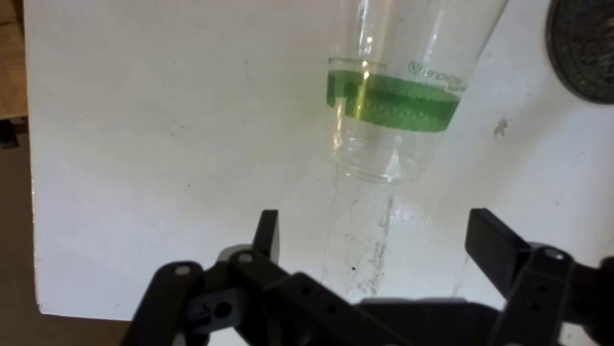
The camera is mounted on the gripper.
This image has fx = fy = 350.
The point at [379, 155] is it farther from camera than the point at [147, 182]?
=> no
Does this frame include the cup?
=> yes
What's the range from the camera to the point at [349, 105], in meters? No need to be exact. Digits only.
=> 0.17
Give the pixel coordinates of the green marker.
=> not visible
